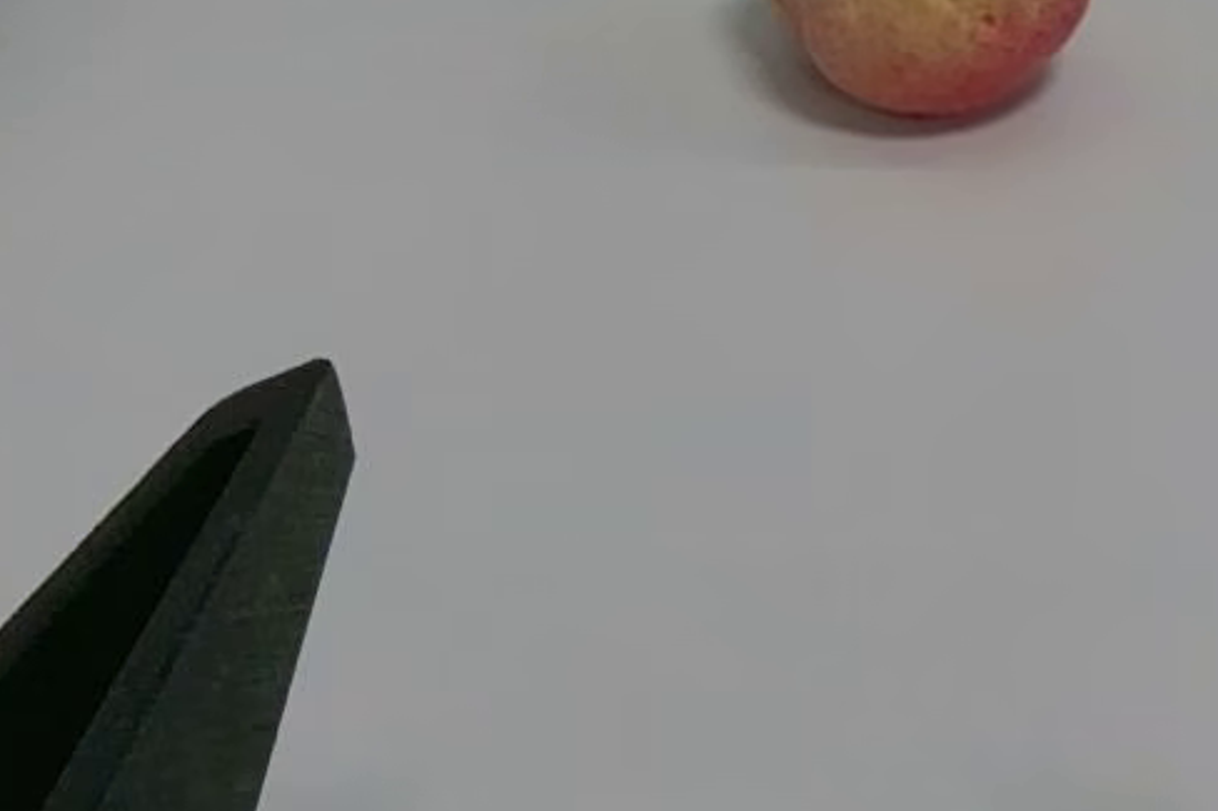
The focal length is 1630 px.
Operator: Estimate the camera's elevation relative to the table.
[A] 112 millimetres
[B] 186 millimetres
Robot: [B]
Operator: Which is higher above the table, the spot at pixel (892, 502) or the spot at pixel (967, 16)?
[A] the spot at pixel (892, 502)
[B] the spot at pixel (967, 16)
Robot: [B]
